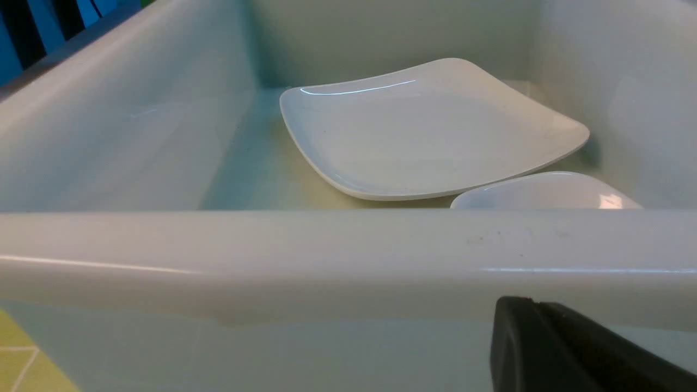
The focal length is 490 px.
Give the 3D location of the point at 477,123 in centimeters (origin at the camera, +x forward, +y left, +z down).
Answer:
(47.4, -12.2, -7.5)

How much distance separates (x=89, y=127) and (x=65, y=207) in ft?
0.154

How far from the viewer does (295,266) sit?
130mm

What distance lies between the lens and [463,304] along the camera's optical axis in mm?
127

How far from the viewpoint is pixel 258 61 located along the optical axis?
0.583 metres

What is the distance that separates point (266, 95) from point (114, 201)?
0.336m

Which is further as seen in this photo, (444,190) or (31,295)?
(444,190)

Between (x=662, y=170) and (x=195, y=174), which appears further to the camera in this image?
(x=195, y=174)

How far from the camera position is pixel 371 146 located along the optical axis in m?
0.448

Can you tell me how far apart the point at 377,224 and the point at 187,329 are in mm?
69

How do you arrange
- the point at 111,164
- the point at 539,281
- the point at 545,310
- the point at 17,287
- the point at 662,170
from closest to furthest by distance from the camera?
the point at 545,310 → the point at 539,281 → the point at 17,287 → the point at 111,164 → the point at 662,170

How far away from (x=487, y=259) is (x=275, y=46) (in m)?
0.507

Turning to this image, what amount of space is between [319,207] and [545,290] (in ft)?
0.916

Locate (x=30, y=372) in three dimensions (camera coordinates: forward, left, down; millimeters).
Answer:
(267, 173, 92)

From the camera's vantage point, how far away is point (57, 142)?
0.229 m

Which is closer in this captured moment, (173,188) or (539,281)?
(539,281)

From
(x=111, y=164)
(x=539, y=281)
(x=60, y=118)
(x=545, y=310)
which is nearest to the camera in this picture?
(x=545, y=310)

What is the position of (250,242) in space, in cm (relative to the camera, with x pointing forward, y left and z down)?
(13.7, 2.8, 1.1)

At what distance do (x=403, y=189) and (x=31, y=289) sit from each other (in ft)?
0.946

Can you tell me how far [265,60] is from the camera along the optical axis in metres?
0.586

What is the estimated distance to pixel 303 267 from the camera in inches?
5.09

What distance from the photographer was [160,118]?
336mm

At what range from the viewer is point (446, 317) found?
0.436 feet
